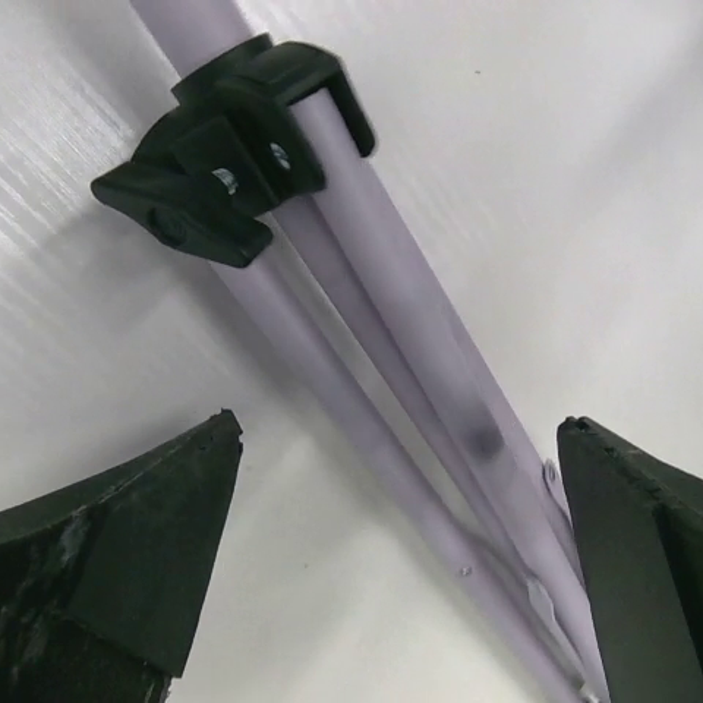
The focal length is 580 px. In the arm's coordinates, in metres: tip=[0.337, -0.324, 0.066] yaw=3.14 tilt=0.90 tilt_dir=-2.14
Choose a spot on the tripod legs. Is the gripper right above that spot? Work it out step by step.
Tripod legs: at (437, 381)
Where the gripper would land: (351, 409)
Error right in the picture ≈ 0.006 m
Error up in the picture ≈ 0.014 m
Picture right, in the arm's axes = (cos(yaw), sin(yaw)) = (cos(3.14), sin(3.14)) = (-1.000, 0.002)
Picture up, in the arm's axes = (-sin(yaw), cos(yaw)) = (-0.002, -1.000)
Move = error right * picture right + error up * picture up = 0.006 * (-1.000, 0.002) + 0.014 * (-0.002, -1.000) = (-0.006, -0.014) m
Target = tip + move = (0.337, -0.324) + (-0.006, -0.014) = (0.331, -0.338) m
Distance to move = sqrt((-0.006)^2 + (-0.014)^2) = 0.015 m
Lined up (within 0.02 m)? 0.015 < 0.02, so yes
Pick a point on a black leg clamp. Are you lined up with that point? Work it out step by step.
Black leg clamp: at (232, 147)
Where the gripper would land: (351, 409)
Error right in the picture ≈ -0.042 m
Error up in the picture ≈ 0.065 m
Picture right, in the arm's axes = (cos(yaw), sin(yaw)) = (cos(3.14), sin(3.14)) = (-1.000, 0.002)
Picture up, in the arm's axes = (-sin(yaw), cos(yaw)) = (-0.002, -1.000)
Move = error right * picture right + error up * picture up = -0.042 * (-1.000, 0.002) + 0.065 * (-0.002, -1.000) = (0.042, -0.065) m
Target = tip + move = (0.337, -0.324) + (0.042, -0.065) = (0.379, -0.389) m
Distance to move = sqrt(0.042^2 + (-0.065)^2) = 0.077 m
Lined up (within 0.02 m)? 0.077 >= 0.02, so no
